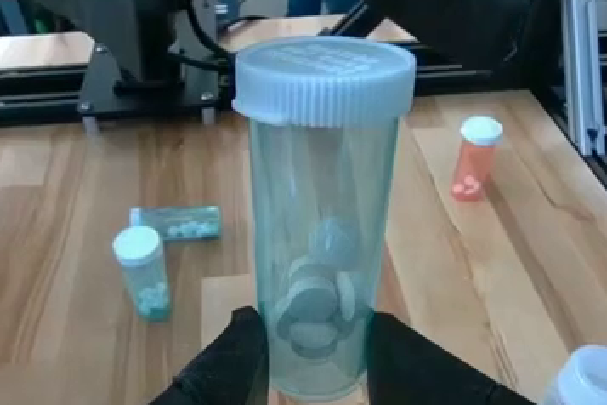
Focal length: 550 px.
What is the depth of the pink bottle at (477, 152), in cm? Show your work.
Physical size ≈ 6.4 cm
Edges: (470, 200), (484, 116)
Size in pixels = sqrt((484 - 470)^2 + (200 - 116)^2) = 85 px
Depth = focal length * physical size / size in pixels = 550 * 6.4 / 85 = 41.4 cm
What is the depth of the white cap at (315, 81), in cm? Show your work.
Physical size ≈ 2.7 cm
Edges: (235, 81), (414, 81)
Size in pixels = 414 - 235 = 179 px
Depth = focal length * physical size / size in pixels = 550 * 2.7 / 179 = 8.3 cm
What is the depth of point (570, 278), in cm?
36.9
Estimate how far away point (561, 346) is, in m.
0.33
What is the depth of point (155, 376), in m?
0.33
